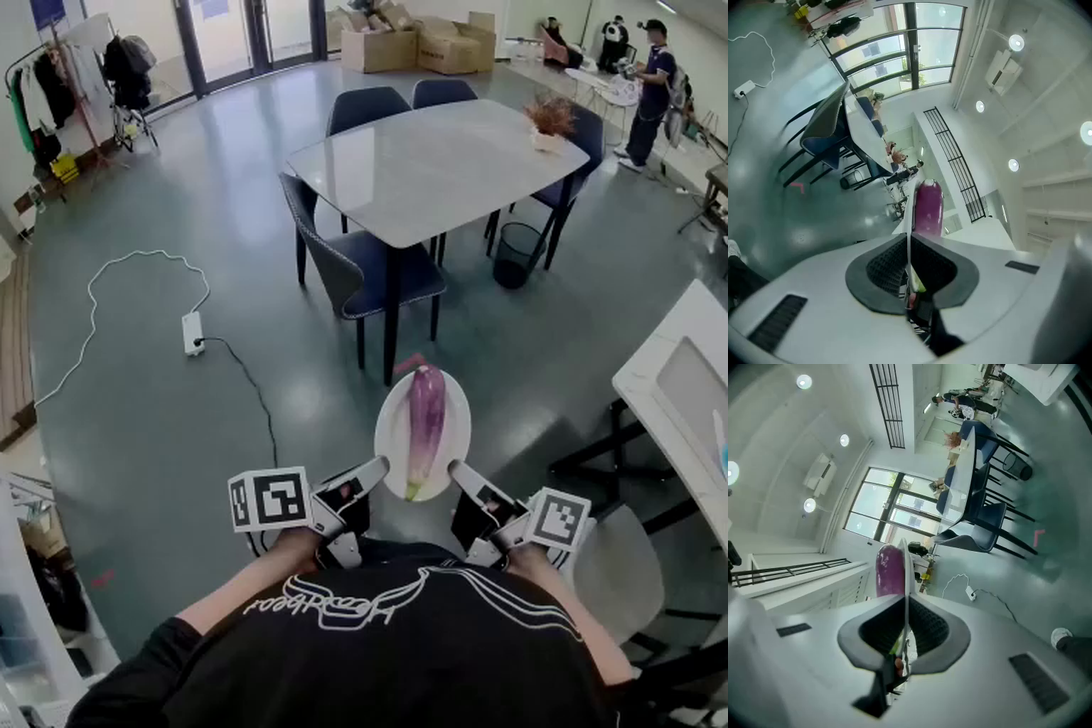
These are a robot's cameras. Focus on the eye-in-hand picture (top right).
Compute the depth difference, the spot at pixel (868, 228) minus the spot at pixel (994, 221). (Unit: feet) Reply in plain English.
Looks like -6.0 ft.
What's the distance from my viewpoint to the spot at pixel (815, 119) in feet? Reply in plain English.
About 1.4 ft from the camera.
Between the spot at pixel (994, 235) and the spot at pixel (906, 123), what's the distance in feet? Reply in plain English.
Estimated: 22.5 ft.
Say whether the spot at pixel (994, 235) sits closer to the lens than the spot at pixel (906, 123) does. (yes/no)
Yes.
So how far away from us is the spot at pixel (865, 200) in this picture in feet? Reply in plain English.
The spot at pixel (865, 200) sits about 6.9 ft away.
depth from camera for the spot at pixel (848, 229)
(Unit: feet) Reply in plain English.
It's 4.2 ft away.
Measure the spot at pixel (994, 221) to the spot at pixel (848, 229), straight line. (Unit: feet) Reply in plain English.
About 16.4 ft.
